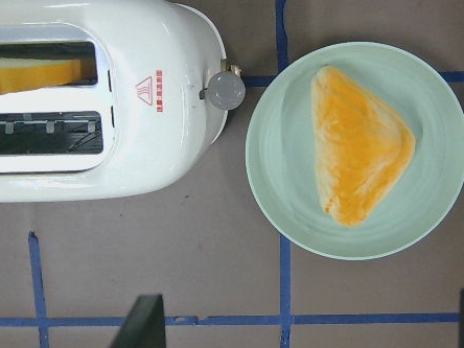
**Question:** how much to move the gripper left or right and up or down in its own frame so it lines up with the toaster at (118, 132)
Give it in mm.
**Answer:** 106 millimetres to the left, then 43 millimetres up.

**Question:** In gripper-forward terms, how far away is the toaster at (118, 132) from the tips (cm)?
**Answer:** 13.9 centimetres.

